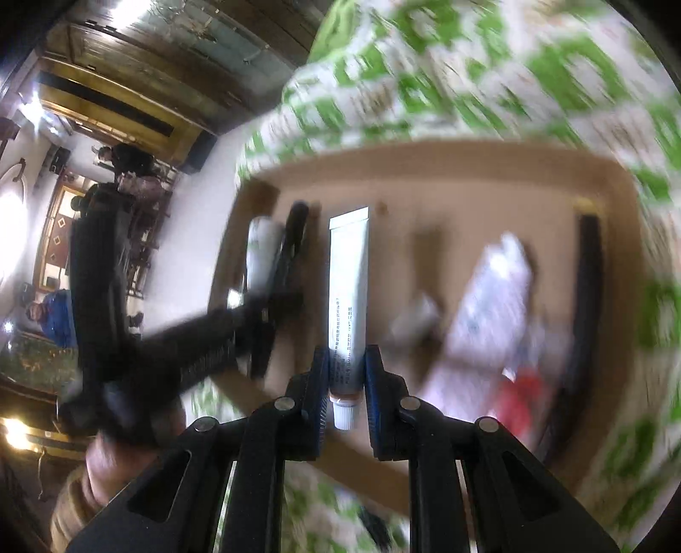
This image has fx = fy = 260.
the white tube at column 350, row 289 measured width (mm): 17
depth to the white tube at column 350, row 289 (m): 0.11
